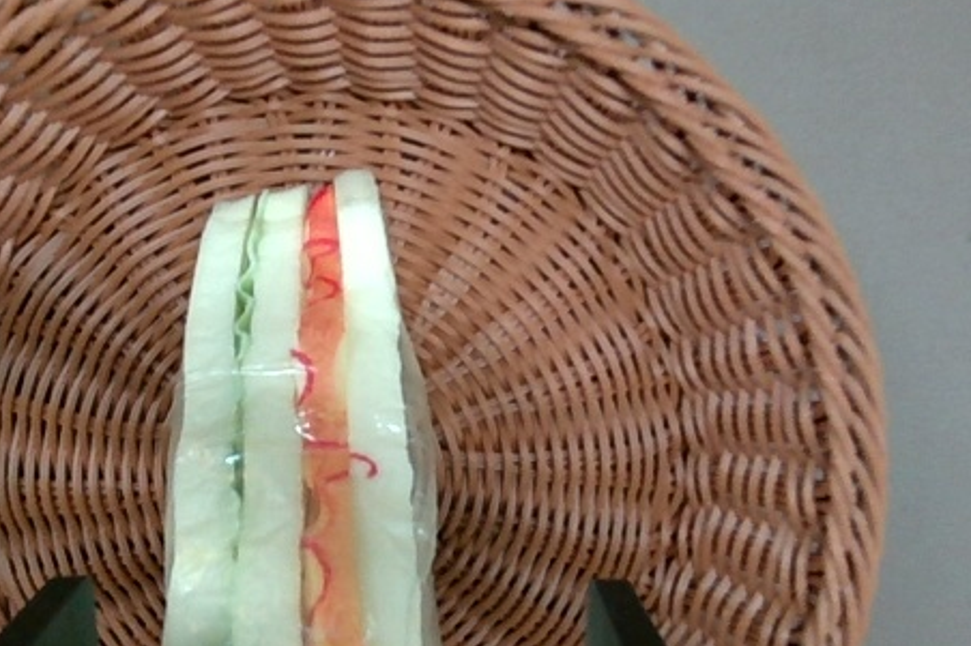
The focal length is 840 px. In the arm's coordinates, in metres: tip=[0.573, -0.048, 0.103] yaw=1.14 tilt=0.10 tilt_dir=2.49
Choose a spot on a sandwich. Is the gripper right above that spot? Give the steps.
Sandwich: pixel (301, 509)
Going straight down, the gripper lands at: (348, 593)
Offset right in the image ≈ -0.008 m
Offset up in the image ≈ 0.018 m
Image right, in the arm's axes = (cos(yaw), sin(yaw)) = (cos(1.14), sin(1.14)) = (0.418, 0.909)
Image up, in the arm's axes = (-sin(yaw), cos(yaw)) = (-0.909, 0.418)
Move = offset right × image right + offset up × image up = -0.008 × (0.418, 0.909) + 0.018 × (-0.909, 0.418) = (-0.020, 0.000) m
Target = tip + move = (0.573, -0.048) + (-0.020, 0.000) = (0.553, -0.048) m
Distance to move = √((-0.020)² + 0.000²) = 0.02000 m
Lined up (within 0.02 m)? 0.02000 ≥ 0.02, so no
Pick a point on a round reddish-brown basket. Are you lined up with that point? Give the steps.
Round reddish-brown basket: pixel (660, 340)
Going straight down, the gripper lands at: (348, 593)
Offset right in the image ≈ 0.089 m
Offset up in the image ≈ 0.041 m
Image right, in the arm's axes = (cos(yaw), sin(yaw)) = (cos(1.14), sin(1.14)) = (0.418, 0.909)
Image up, in the arm's axes = (-sin(yaw), cos(yaw)) = (-0.909, 0.418)
Move = offset right × image right + offset up × image up = 0.089 × (0.418, 0.909) + 0.041 × (-0.909, 0.418) = (0.000, 0.098) m
Target = tip + move = (0.573, -0.048) + (0.000, 0.098) = (0.573, 0.050) m
Distance to move = √(0.000² + 0.098²) = 0.098 m
Lined up (within 0.02 m)? 0.098 ≥ 0.02, so no
